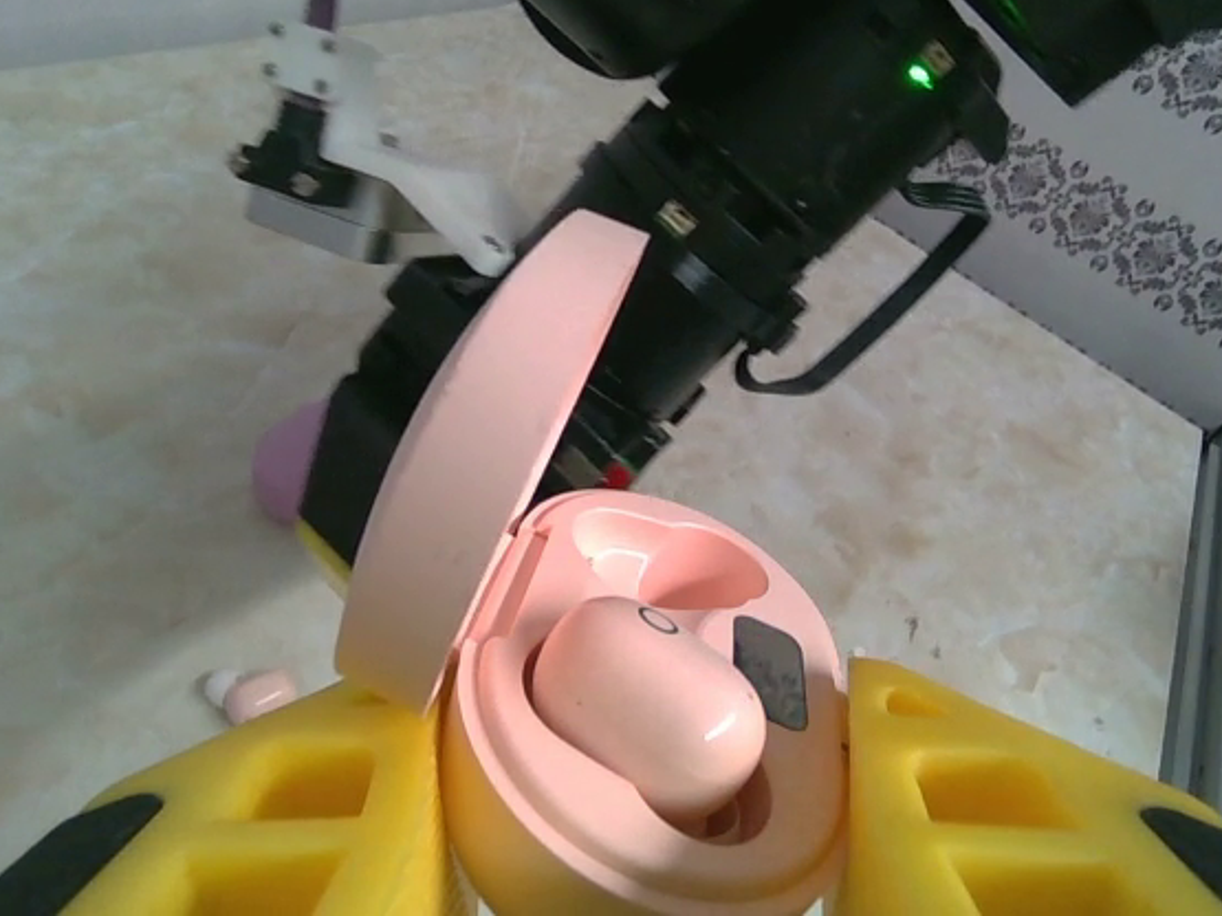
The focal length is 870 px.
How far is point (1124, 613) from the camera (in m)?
0.48
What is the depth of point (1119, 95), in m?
0.67
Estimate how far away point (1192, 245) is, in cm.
68.6
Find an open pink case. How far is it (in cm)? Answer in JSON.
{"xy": [500, 432], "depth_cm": 6.8}
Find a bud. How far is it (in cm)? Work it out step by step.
Position in the image: (635, 707)
Edge pixels: (556, 628), (747, 780)
Apparent span = √((747 − 556)² + (780 − 628)²) = 244 px
Physical span ≈ 2.0 cm
Distance from the camera = focal length × physical span ÷ apparent span = 870 × 2.0 ÷ 244 = 7.1 cm
